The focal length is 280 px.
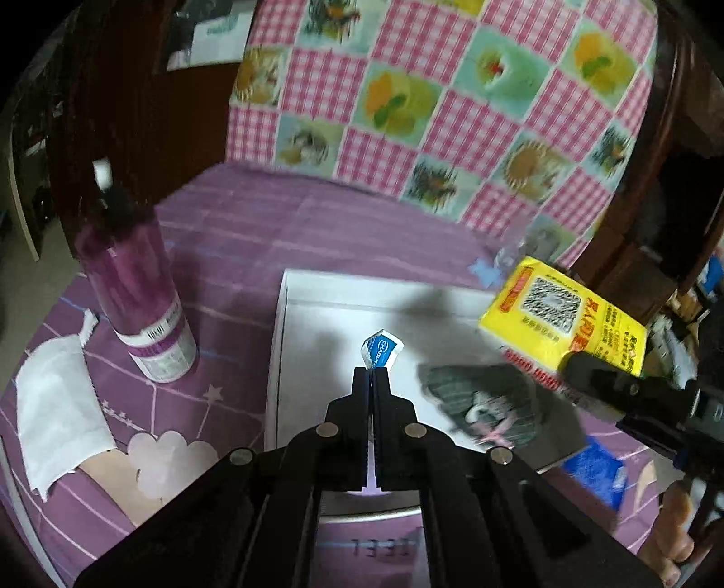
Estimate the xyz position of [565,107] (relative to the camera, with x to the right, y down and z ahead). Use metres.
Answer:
(0.294, -0.292, 0.253)

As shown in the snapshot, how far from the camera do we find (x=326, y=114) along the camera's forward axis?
14.68 inches

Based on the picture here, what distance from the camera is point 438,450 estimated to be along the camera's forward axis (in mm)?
70

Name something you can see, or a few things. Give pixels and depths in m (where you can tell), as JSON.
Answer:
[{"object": "purple spray bottle", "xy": [136, 295], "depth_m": 0.114}, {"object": "purple table", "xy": [271, 217], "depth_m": 0.364}, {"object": "white mask", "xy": [59, 407]}, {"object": "folded grey checked cloth", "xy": [480, 403], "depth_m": 0.187}, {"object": "white tray", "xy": [289, 295]}]

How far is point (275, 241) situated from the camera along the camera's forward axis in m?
0.327

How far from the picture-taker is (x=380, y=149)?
0.408m

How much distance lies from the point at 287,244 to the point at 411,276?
0.524ft

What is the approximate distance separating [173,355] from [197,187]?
374 millimetres

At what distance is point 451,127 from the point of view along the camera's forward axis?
1.145ft

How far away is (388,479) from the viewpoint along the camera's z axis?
65mm

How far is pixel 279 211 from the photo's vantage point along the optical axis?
0.378 m

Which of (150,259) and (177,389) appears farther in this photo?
(177,389)

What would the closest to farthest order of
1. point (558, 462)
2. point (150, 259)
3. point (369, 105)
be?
1. point (150, 259)
2. point (558, 462)
3. point (369, 105)

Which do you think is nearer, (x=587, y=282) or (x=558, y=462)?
(x=558, y=462)

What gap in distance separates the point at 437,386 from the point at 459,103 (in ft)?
1.259

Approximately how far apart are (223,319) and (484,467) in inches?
9.35

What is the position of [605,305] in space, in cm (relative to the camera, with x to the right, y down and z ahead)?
(14.4, 0.2, 12.3)

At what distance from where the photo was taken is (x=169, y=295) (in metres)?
0.141
